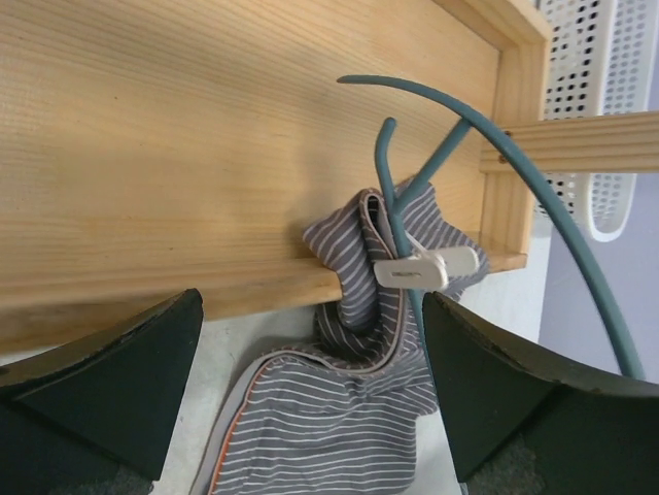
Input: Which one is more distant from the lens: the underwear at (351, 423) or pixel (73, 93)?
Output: My answer is the underwear at (351, 423).
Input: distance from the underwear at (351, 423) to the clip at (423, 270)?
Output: approx 16.9 cm
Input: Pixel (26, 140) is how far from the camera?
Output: Somewhere near 15.6 cm.
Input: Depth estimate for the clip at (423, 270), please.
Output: Estimated at 20.3 cm.
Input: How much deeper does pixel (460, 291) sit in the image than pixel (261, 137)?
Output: Close to 10.1 cm.
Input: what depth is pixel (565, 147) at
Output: Roughly 35.7 cm from the viewpoint.
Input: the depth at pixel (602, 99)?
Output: The depth is 41.1 cm.
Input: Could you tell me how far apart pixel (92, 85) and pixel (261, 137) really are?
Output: approx 8.7 cm
